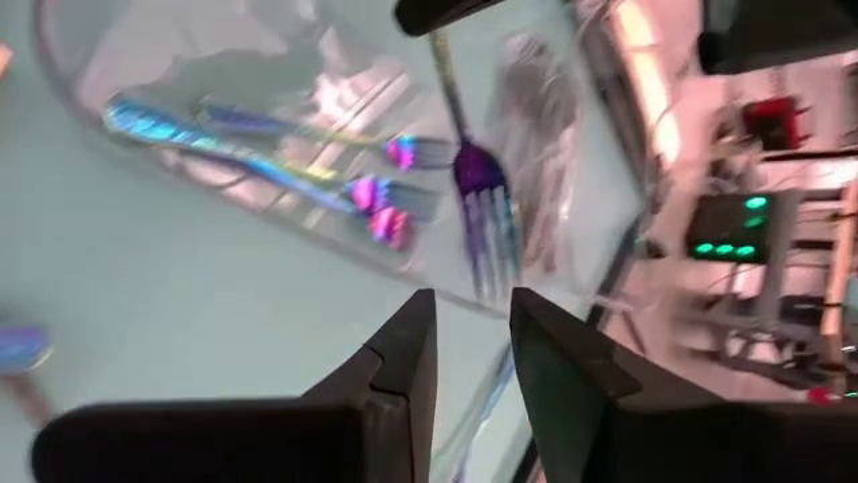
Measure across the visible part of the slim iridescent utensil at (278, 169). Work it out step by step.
Physical size ≈ 19.9 cm
Edges: (112, 100), (410, 224)
Apparent size = sqrt((410 - 112)^2 + (224 - 100)^2) = 323 px
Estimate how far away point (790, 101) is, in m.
3.576
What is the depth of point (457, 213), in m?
0.379
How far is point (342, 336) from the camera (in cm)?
30.8
